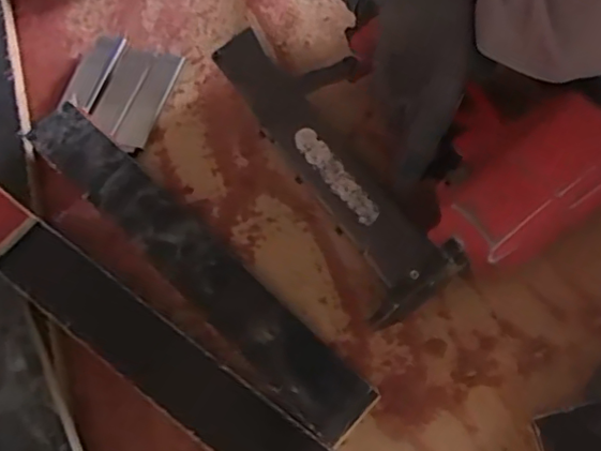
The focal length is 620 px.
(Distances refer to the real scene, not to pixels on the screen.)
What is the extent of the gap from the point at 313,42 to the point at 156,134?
0.550ft

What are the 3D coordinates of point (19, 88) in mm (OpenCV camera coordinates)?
(-254, -128, 637)

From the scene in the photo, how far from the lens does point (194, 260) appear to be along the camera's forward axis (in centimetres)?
48.8

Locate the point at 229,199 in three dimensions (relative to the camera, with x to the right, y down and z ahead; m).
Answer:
(-0.055, -0.022, 0.540)

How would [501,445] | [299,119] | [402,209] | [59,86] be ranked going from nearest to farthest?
1. [501,445]
2. [402,209]
3. [299,119]
4. [59,86]

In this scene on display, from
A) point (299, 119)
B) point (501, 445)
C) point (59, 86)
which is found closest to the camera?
point (501, 445)

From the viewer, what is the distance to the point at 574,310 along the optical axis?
42.2 cm

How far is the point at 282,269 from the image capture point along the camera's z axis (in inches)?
19.71

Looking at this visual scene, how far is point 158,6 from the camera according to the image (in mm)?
669

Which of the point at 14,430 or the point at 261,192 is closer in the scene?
the point at 14,430

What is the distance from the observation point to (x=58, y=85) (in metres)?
0.643

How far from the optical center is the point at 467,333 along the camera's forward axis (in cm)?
43.6

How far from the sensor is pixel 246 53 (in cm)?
56.4

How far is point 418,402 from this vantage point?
0.426m

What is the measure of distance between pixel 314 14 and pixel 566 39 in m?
0.297

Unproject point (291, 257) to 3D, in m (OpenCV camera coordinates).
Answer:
(-0.004, 0.026, 0.503)

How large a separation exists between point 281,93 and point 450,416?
30.0cm

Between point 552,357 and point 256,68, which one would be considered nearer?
point 552,357

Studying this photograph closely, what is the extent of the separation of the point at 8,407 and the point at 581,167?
42.9 cm

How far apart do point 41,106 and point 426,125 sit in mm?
383

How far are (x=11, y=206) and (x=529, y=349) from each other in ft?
1.340

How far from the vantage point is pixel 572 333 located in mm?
416

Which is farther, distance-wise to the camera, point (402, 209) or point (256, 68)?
point (256, 68)
